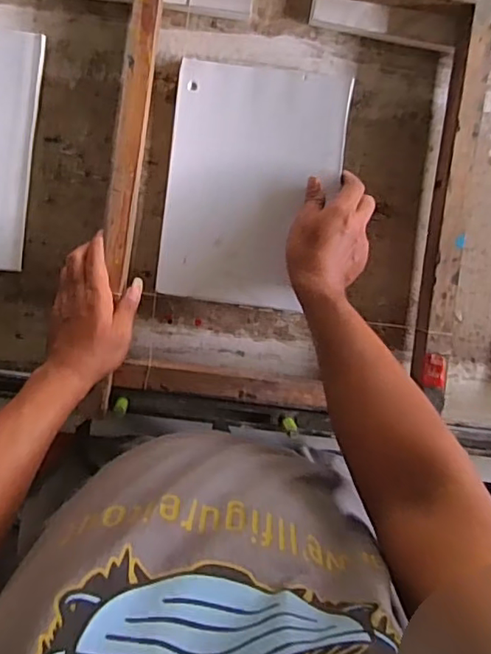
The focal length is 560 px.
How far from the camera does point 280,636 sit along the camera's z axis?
311mm

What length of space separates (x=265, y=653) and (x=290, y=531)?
0.391ft

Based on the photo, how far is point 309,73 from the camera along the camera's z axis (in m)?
0.611

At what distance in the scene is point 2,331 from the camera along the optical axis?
2.091 feet

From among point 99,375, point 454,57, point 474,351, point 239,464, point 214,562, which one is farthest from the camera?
point 474,351

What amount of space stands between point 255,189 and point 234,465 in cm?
32.1

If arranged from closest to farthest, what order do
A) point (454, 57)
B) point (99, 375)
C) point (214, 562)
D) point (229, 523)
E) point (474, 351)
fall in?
point (214, 562) < point (229, 523) < point (99, 375) < point (454, 57) < point (474, 351)

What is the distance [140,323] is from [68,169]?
199mm

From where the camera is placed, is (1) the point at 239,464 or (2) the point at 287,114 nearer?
(1) the point at 239,464

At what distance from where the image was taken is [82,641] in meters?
0.298

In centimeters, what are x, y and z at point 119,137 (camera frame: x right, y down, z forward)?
(-13.6, -20.6, 57.8)

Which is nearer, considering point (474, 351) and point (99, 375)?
point (99, 375)

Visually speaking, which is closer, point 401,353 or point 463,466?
point 463,466

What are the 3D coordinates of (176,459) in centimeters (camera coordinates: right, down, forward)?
(-5.7, 10.7, 46.8)

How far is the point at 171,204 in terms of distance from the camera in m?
0.626

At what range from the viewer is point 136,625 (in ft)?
1.044

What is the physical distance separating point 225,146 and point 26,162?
0.228 meters

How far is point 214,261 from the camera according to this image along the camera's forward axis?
641 millimetres

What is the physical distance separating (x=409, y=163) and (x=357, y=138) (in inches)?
2.74

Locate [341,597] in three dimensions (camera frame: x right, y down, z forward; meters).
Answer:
(0.058, 0.162, 0.360)

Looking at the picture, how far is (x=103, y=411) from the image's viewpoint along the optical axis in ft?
1.954

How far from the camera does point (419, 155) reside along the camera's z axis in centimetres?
65.8

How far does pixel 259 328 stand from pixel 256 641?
0.392 meters
